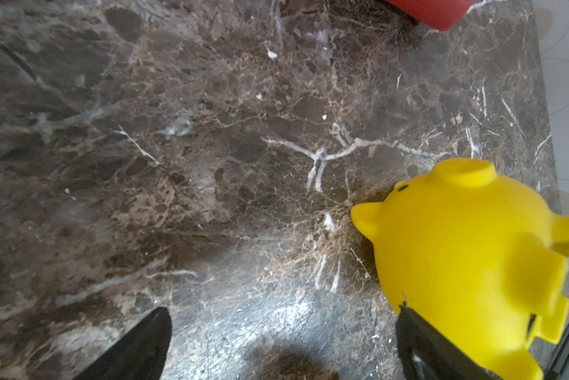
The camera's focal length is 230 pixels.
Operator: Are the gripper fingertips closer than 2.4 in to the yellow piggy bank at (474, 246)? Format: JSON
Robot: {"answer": false}
